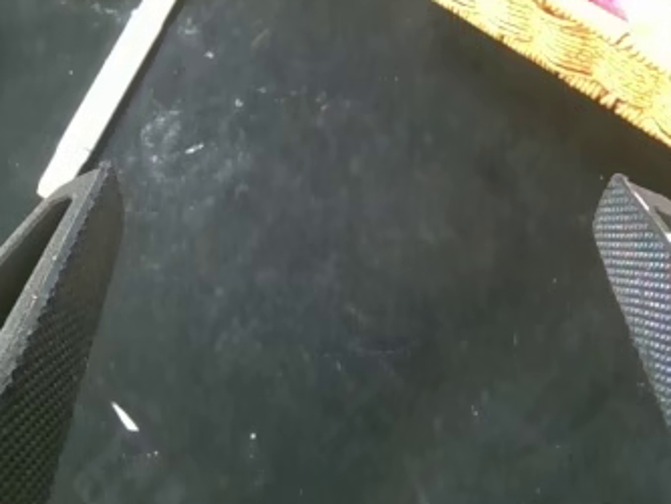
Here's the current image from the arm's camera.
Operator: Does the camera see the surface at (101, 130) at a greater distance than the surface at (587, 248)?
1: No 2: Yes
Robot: 2
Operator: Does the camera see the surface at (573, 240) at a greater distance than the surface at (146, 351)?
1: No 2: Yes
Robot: 1
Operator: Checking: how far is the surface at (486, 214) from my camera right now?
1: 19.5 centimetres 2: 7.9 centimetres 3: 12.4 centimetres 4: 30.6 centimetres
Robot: 4
